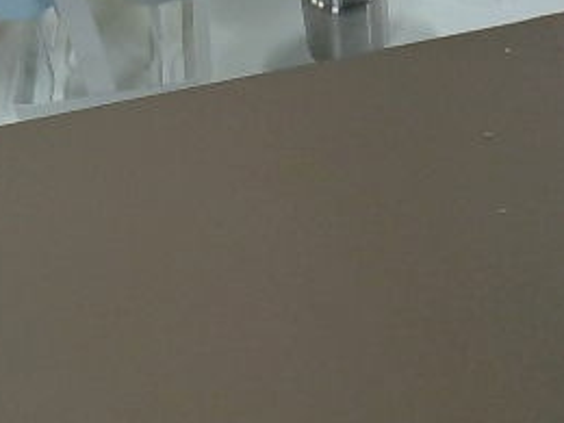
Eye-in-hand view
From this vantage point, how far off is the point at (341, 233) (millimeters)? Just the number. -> 411
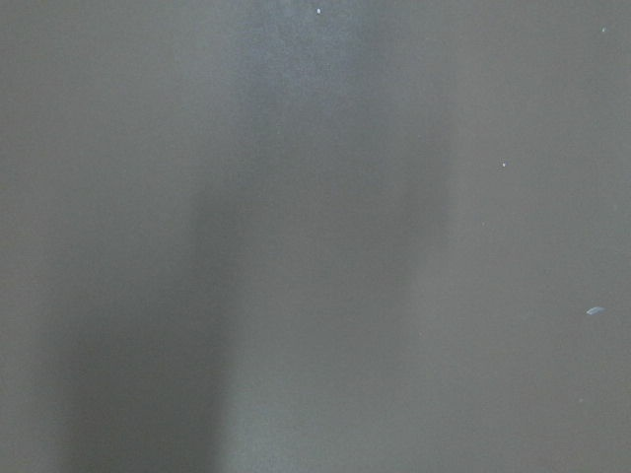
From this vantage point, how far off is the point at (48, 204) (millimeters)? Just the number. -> 284
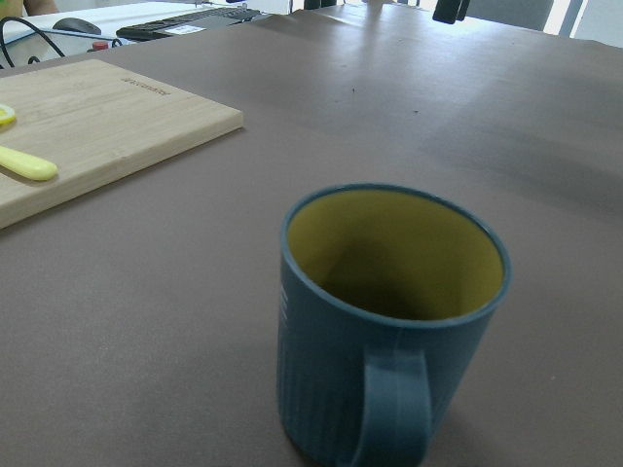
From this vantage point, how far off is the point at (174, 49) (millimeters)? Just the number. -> 678
